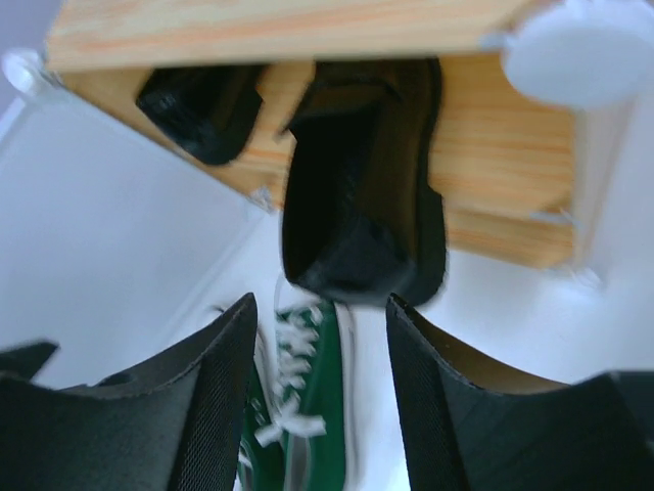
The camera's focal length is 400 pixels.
Q1. Which direction, left or right, aligns the end effector with the black shoe at (364, 227)?
A1. I'm going with right.

Q2. Estimate the left/right move needed to align the gripper with the white round corner connector at (21, 63). A rough figure will do.
A2. About 24 cm to the left, I think.

Q3. Where does the green sneaker at (314, 389) sit laterally compared with the fingertips? A rough figure will do.
A3. Maybe 1 cm to the left.

Q4. fingertips to the black shoe at (364, 227), forward component along the gripper's pointing direction only? A rough figure will do.
A4. Close to 8 cm.

Q5. Estimate the distance between the camera and the white round corner connector at (21, 63). A rough figure will do.
A5. 32 cm from the camera.

